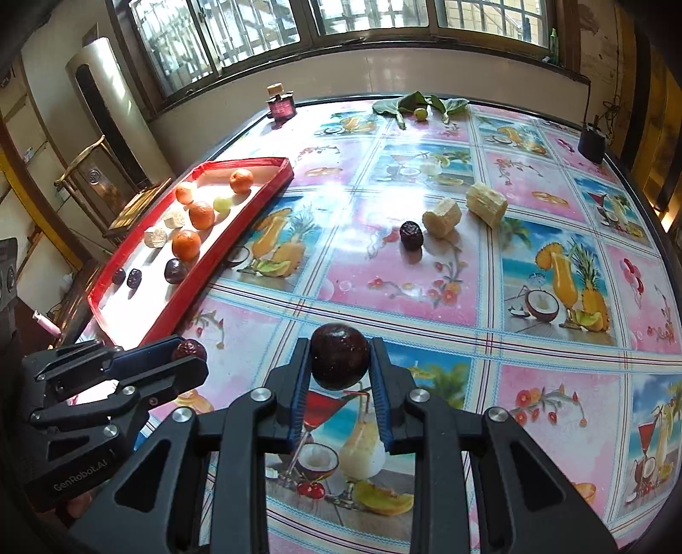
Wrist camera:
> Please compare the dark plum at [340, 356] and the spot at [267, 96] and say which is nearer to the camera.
dark plum at [340, 356]
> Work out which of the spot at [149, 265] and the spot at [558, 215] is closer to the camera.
spot at [558, 215]
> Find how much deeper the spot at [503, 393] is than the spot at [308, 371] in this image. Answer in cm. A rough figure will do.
3
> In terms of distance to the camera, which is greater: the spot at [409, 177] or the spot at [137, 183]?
spot at [137, 183]
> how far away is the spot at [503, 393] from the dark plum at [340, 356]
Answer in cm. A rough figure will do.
12
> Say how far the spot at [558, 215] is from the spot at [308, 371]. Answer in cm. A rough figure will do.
30
